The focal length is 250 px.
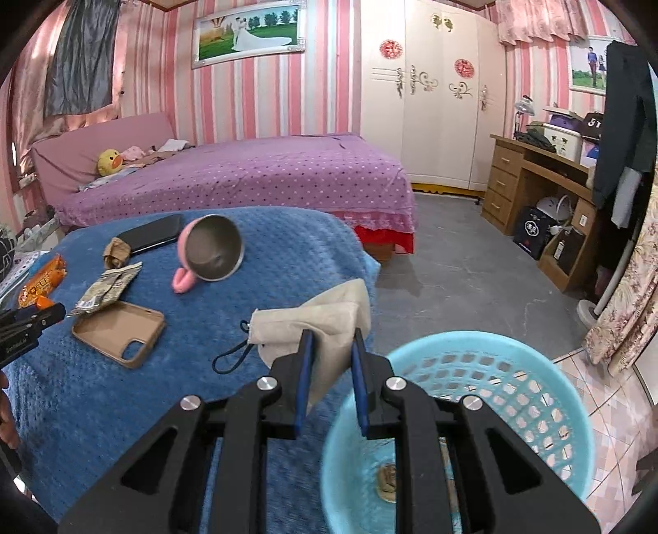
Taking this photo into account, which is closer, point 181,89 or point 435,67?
point 435,67

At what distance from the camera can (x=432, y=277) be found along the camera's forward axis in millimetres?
1163

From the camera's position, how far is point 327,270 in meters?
0.328

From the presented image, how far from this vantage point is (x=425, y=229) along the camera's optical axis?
161.9cm

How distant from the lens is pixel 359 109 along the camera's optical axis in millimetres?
2029

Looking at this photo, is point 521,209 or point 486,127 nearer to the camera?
point 521,209

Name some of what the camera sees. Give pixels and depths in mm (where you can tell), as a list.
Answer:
- purple bed (246,172): 938 mm
- wooden desk (538,177)
- beige cloth pouch (329,312): 116 mm
- light blue basket (508,373): 208 mm
- small brown scrap (387,477)

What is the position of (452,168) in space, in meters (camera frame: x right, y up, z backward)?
(1.241, 1.030, -2.211)

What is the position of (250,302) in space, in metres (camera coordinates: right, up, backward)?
(-0.081, -0.034, -0.251)

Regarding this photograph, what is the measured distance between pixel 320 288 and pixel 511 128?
297.7cm

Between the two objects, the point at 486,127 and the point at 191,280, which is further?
the point at 486,127

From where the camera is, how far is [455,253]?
1.362 metres

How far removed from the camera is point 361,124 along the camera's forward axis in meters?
2.000

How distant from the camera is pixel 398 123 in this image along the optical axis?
1987mm

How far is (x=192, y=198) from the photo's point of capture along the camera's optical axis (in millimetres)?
941

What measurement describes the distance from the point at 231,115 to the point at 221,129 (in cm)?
21.4

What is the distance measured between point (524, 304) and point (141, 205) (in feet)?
6.260

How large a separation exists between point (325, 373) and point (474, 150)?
2.790 metres
